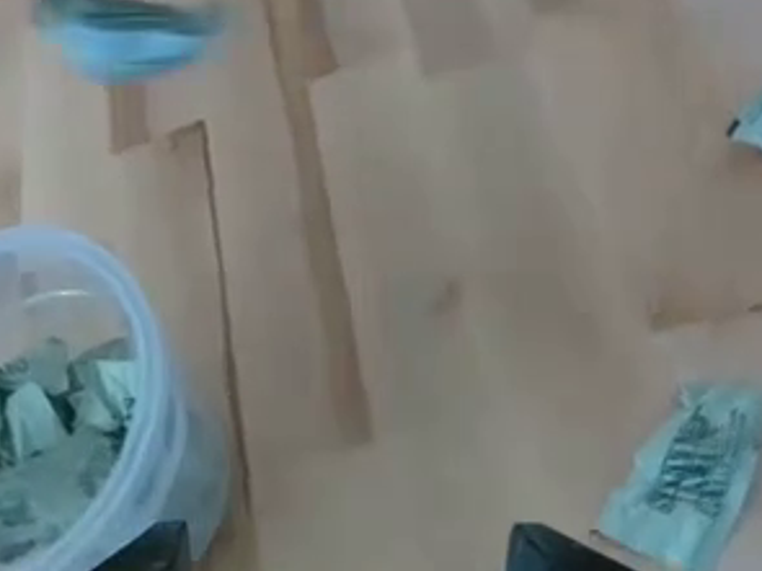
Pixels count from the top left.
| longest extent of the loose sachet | 0.055 m |
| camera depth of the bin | 0.246 m |
